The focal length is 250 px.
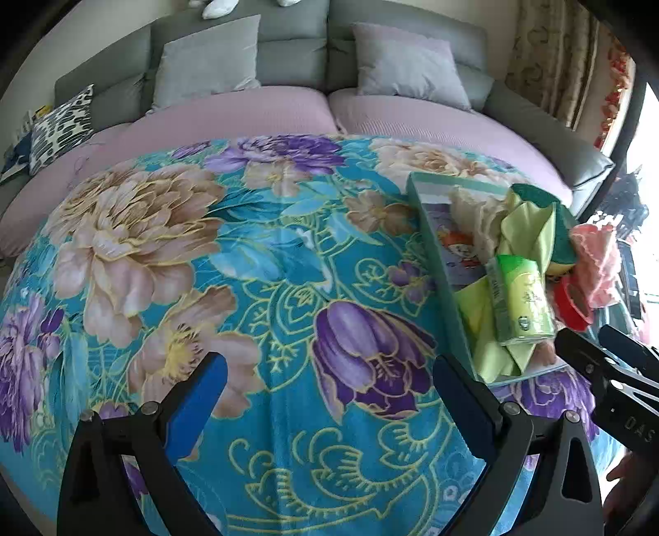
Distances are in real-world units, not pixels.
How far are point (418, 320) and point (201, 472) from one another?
0.623 ft

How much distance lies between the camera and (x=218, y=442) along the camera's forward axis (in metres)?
0.126

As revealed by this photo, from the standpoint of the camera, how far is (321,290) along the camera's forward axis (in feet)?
0.650

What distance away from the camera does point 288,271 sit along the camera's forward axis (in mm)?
205

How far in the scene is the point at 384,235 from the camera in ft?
0.772

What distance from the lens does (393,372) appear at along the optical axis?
0.536 feet

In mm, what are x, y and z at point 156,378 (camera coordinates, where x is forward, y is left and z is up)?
(145, 126, -69)

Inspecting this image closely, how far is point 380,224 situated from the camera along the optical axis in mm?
244

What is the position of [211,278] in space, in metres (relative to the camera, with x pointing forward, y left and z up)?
(0.195, 0.097, 0.004)

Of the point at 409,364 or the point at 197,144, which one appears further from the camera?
the point at 197,144

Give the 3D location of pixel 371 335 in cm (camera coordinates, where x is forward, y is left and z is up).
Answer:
(17.9, -3.1, -3.7)

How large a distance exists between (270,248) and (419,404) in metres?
0.172

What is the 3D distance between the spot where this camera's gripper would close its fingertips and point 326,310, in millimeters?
60

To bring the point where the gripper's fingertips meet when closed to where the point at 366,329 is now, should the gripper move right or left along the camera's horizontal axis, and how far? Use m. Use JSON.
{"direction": "right", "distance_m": 0.028}

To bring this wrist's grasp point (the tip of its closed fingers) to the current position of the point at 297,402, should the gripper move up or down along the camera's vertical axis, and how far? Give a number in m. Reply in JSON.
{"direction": "down", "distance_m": 0.041}

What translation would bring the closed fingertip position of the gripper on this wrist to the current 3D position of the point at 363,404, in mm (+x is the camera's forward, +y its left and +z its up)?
(20, -23, -43)

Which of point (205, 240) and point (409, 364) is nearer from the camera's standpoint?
point (409, 364)

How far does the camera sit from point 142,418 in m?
0.056

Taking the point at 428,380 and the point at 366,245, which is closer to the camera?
the point at 428,380

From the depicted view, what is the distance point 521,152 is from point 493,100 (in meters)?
0.536

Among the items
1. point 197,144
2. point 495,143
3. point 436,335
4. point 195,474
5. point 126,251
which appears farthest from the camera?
point 495,143

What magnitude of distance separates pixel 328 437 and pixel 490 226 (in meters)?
0.205

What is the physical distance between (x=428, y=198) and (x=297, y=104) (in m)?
0.463

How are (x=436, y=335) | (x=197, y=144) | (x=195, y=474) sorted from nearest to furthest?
(x=195, y=474) → (x=436, y=335) → (x=197, y=144)

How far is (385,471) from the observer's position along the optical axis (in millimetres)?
121

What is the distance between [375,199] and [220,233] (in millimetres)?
167

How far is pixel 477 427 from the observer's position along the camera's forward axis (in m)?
0.065
